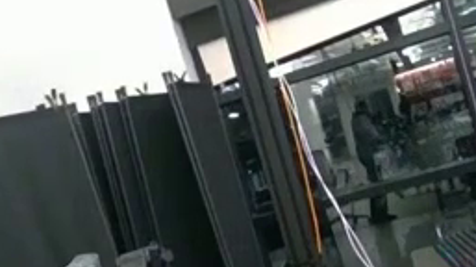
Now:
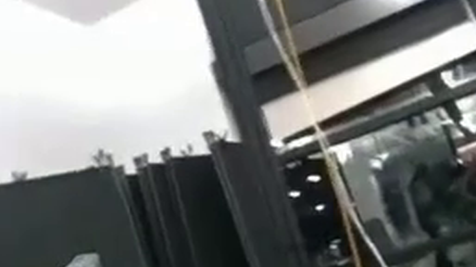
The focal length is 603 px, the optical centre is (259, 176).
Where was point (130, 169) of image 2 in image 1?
[83, 107]
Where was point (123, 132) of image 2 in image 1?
[72, 64]
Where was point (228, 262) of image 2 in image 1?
[184, 205]
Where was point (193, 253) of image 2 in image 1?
[149, 195]
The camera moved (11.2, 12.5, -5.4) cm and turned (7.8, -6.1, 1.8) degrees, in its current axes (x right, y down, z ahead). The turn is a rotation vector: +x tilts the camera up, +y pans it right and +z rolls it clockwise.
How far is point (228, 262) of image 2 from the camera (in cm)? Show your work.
In image 1: (184, 205)
Lens distortion: small
With the camera's turn undone = (184, 205) rotated by (-7.8, 6.1, -1.8) degrees = (250, 289)
Disparity in y = 289 - 262 = 27 px
Pixels from centre = 289 - 176 = 113 px
Depth = (focal length * move down - pixels from centre * move ahead) / disparity = (603 * 12.5 - 113 * (-5.4)) / 27 = (7537.5 - (-610.2)) / 27 = 8147.7 / 27 = 301.8 cm
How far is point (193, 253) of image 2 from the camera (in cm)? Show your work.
In image 1: (149, 195)
Lens distortion: small
With the camera's turn undone = (149, 195) rotated by (-7.8, 6.1, -1.8) degrees = (215, 280)
Disparity in y = 280 - 253 = 27 px
Pixels from centre = 280 - 176 = 104 px
Depth = (focal length * move down - pixels from centre * move ahead) / disparity = (603 * 12.5 - 104 * (-5.4)) / 27 = (7537.5 - (-561.6)) / 27 = 8099.1 / 27 = 300.0 cm
